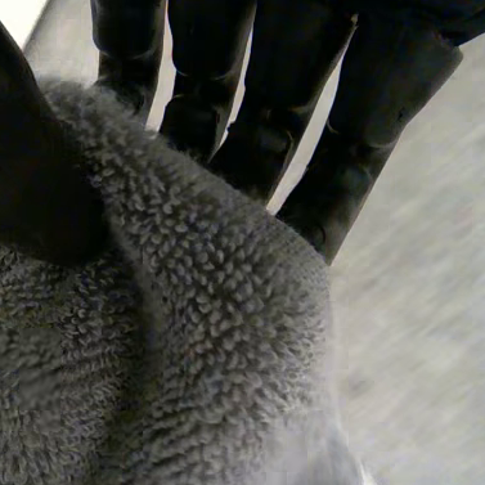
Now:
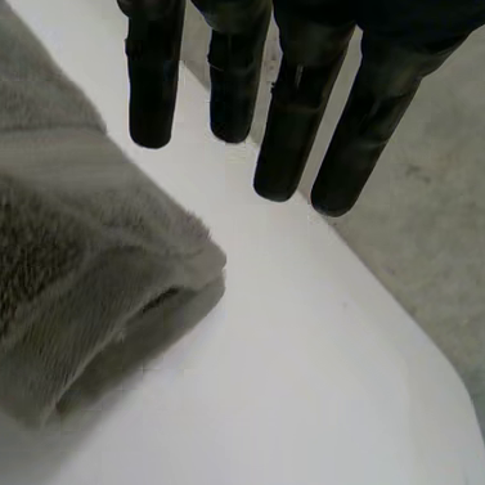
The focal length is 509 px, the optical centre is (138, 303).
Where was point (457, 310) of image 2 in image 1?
out of view
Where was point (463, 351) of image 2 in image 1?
out of view
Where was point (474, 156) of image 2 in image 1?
out of view
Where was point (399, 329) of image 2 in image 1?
out of view
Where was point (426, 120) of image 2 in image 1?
out of view
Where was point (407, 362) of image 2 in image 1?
out of view
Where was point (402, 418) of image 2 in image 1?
out of view
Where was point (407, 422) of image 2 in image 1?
out of view
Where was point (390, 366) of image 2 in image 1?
out of view
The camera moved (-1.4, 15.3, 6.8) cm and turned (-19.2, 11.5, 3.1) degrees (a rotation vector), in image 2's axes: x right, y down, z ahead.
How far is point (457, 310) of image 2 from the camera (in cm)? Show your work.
Same point in image 1: out of view, so can't triangulate
Estimated depth ≈ 59.2 cm
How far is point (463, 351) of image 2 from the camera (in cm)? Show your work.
Same point in image 1: out of view, so can't triangulate
Estimated depth ≈ 60.5 cm
